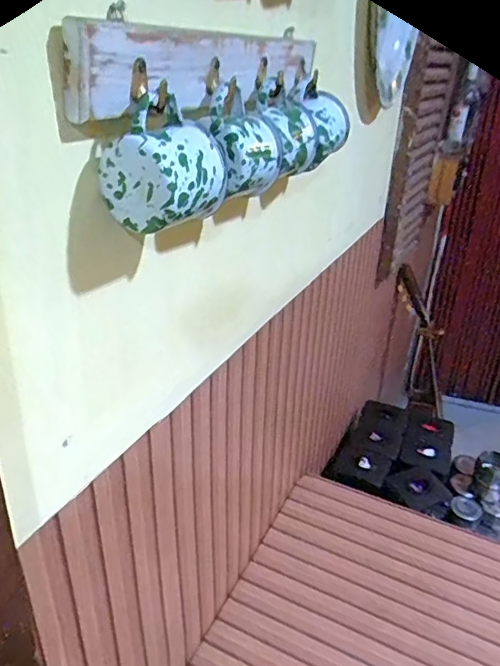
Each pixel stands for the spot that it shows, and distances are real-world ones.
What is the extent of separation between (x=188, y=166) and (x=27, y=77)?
4.40 inches

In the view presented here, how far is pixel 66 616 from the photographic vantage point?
50.0cm

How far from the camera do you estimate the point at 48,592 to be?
469mm

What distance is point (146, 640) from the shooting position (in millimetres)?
666

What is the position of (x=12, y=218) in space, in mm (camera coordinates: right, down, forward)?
(-150, -73, 339)

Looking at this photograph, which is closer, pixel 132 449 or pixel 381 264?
pixel 132 449

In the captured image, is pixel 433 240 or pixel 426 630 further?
pixel 433 240

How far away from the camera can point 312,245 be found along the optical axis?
88.3 cm

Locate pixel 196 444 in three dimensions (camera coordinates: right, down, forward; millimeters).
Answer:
(-67, 139, 670)

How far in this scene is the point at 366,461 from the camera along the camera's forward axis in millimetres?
1388

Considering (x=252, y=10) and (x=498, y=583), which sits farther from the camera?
(x=498, y=583)

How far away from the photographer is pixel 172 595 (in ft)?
2.310

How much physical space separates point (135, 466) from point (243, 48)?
420mm

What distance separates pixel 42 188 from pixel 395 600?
34.43 inches

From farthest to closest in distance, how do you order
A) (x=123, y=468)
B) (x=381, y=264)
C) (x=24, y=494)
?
1. (x=381, y=264)
2. (x=123, y=468)
3. (x=24, y=494)

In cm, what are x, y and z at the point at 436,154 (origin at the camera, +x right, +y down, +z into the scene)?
(65.6, -62.9, 188.1)

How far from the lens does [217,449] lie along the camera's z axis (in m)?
0.733

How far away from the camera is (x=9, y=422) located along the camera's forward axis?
0.384 m

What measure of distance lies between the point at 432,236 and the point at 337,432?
1.386m

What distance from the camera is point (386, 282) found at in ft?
5.353

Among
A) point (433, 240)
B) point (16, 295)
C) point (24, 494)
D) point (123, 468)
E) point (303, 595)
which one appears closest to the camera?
point (16, 295)

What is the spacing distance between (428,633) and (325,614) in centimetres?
16.4

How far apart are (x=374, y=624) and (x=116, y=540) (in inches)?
21.10
